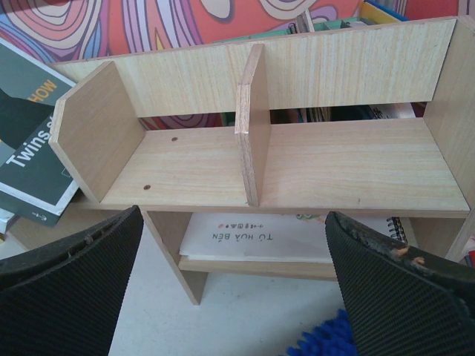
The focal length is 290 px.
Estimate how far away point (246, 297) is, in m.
0.485
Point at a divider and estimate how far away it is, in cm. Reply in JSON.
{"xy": [253, 114], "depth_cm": 25.4}
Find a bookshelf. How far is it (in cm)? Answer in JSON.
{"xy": [401, 167], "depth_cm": 29.5}
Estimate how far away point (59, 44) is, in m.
0.623
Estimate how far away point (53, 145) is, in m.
0.281
